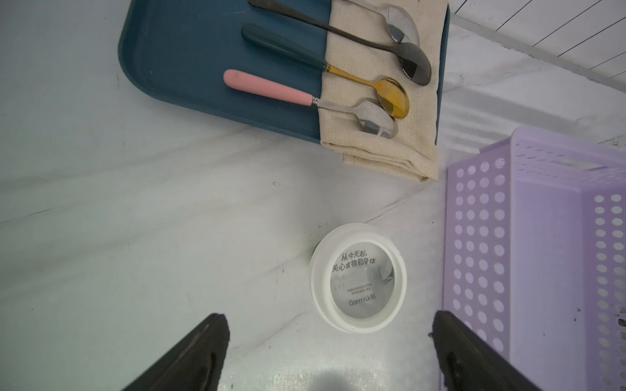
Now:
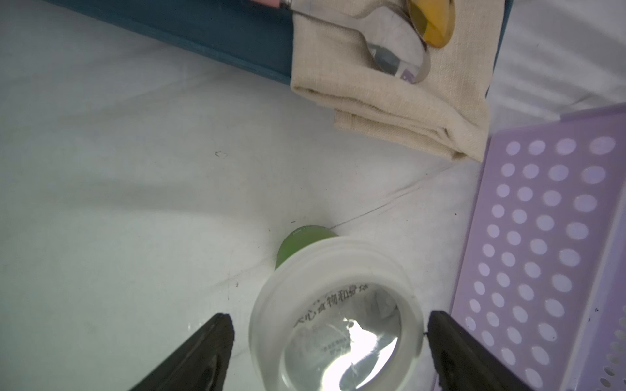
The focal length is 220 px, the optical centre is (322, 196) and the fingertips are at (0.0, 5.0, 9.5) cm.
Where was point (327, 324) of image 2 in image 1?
[350, 276]
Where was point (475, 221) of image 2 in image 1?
[448, 226]
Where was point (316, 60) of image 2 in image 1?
[332, 129]
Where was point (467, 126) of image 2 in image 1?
[423, 159]
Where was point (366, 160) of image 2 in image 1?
[365, 185]
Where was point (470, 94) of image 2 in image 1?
[424, 142]
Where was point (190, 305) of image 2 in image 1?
[252, 284]
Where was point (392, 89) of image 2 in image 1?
[374, 140]
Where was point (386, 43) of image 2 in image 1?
[369, 118]
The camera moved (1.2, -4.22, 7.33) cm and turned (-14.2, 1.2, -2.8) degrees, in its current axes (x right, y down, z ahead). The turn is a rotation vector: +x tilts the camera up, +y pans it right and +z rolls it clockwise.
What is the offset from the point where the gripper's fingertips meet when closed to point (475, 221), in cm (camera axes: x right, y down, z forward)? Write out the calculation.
Match in image 1: (448, 226)
Lens distortion: small
Corrected for the turn = (448, 226) rotated by (14.2, -1.2, 2.8) degrees = (441, 177)
Parallax in y = 177 − 221 = -44 px
Pixels from centre = 177 − 196 = -19 px
Depth = (focal length × move down − pixels from centre × move ahead) / parallax = (220 × (-4.22) − (-19) × 7.33) / (-44) = (-928.4 − (-139.27)) / (-44) = -789.13 / (-44) = 17.9 cm
Right of the camera = (x − centre x) × depth / focal length = (475 − 322) × 17.9 / 220 = 12.4 cm
Down from the camera = (y − centre y) × depth / focal length = (221 − 196) × 17.9 / 220 = 2.0 cm
From the fingertips = (right, down, depth) − fingertips = (12.4, 2.0, 17.9) − (0.0, 5.0, 9.5) = (12.4, -3.0, 8.4) cm
Would closing now pinch that exact spot? no
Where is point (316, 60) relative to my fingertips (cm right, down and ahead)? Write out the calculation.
Match in image 1: (332, 129)
Lens distortion: small
Corrected for the turn = (332, 129) rotated by (14.2, -1.2, 2.8) degrees = (333, 64)
Parallax in x = 333 − 316 = 17 px
Pixels from centre = 333 − 322 = 11 px
Depth = (focal length × move right − pixels from centre × move ahead) / parallax = (220 × 1.2 − 11 × 7.33) / 17 = (264 − 80.63) / 17 = 183.37 / 17 = 10.8 cm
Right of the camera ≈ -0.3 cm
Down from the camera ≈ -6.3 cm
From the fingertips = (right, down, depth) − fingertips = (-0.3, -6.3, 10.8) − (0.0, 5.0, 9.5) = (-0.3, -11.3, 1.3) cm
Would closing now pinch that exact spot? no
